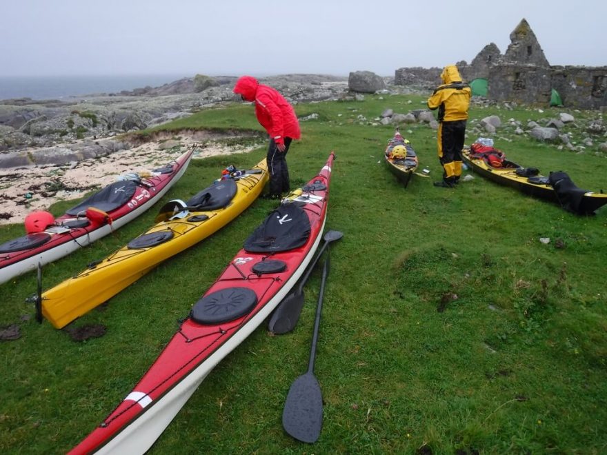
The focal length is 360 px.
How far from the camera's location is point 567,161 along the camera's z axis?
8438 mm

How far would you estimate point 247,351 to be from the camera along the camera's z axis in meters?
3.51

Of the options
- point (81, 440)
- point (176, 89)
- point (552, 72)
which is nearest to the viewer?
point (81, 440)

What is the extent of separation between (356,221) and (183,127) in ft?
31.0

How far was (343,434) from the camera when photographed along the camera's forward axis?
107 inches

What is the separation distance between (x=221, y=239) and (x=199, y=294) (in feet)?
4.56

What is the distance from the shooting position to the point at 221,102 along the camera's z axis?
71.4ft

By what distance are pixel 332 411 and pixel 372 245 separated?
2797mm

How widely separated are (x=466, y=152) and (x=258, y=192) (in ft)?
17.3

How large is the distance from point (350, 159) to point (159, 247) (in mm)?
5659

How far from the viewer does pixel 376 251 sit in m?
5.09

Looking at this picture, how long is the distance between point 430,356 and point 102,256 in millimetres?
4652

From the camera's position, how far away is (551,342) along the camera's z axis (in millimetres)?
3359

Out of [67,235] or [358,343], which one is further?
[67,235]

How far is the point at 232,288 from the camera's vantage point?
3.71 meters

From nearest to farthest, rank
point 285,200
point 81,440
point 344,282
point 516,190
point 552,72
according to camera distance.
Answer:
1. point 81,440
2. point 344,282
3. point 285,200
4. point 516,190
5. point 552,72

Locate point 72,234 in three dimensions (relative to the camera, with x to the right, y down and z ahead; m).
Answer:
(-3.37, 0.10, 5.20)

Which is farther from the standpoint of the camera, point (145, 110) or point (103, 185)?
point (145, 110)

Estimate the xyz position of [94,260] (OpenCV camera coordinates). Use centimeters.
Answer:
(-302, 47, 516)

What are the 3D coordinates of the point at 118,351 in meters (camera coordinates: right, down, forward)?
(-1.85, 1.24, 3.58)

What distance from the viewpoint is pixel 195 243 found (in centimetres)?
529

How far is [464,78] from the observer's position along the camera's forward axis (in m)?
22.5

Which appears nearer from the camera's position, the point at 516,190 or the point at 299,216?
the point at 299,216
